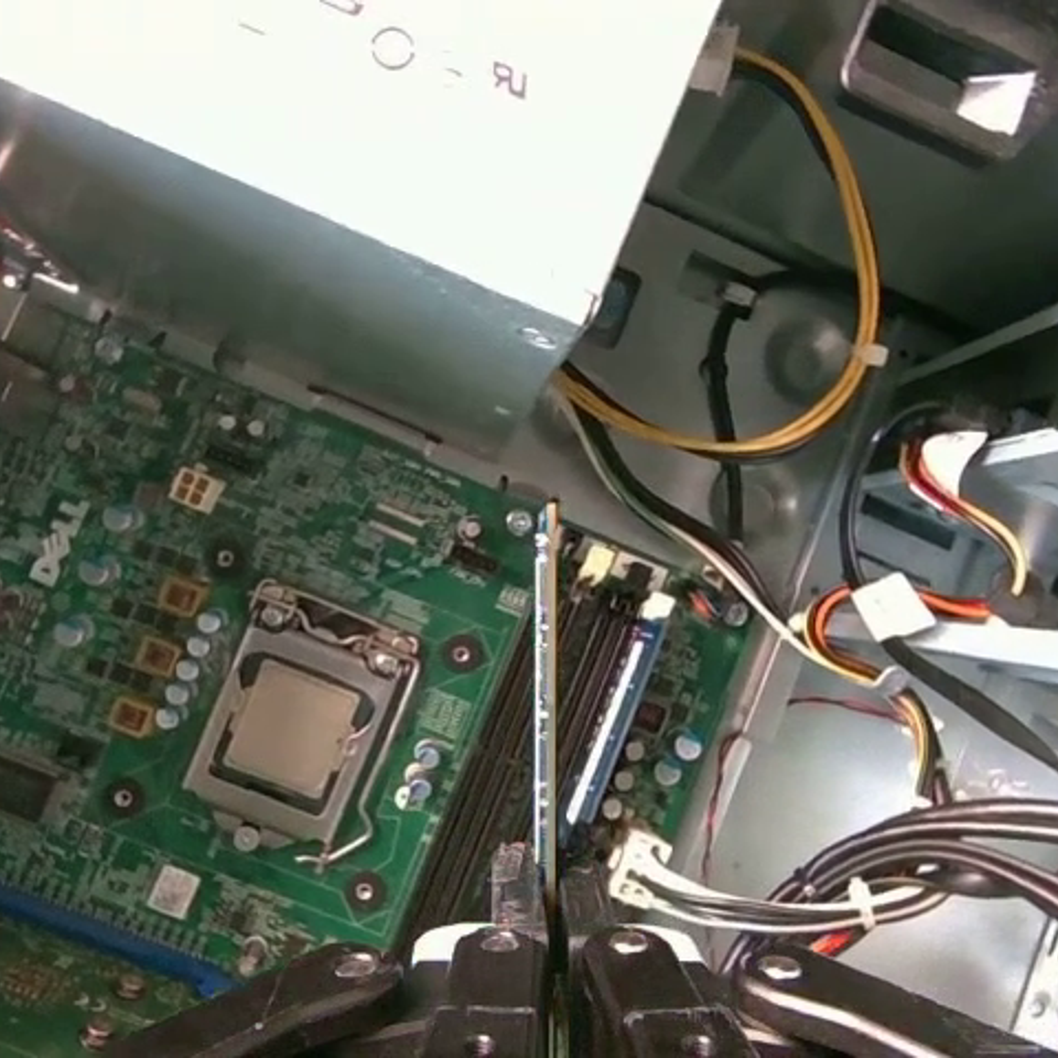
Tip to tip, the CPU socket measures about 7.1 cm.
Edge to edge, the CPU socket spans 5.0 cm.
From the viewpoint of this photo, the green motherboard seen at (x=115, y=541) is 25.7 cm away.
